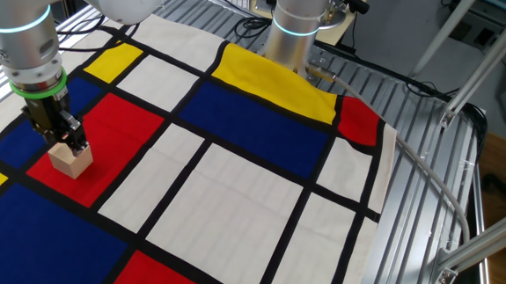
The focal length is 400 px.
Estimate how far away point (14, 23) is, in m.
0.530
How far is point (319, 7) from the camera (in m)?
0.962
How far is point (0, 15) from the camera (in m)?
0.515
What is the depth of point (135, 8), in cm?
52.0
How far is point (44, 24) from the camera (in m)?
0.570
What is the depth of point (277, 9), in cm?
101.5
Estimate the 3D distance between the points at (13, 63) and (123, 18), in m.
0.192
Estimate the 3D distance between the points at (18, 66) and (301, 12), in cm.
65.3
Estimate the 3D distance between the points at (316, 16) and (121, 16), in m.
0.605
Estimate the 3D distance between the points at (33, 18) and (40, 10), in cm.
1.5
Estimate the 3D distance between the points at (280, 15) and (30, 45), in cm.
63.6
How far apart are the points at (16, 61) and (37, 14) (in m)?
0.082
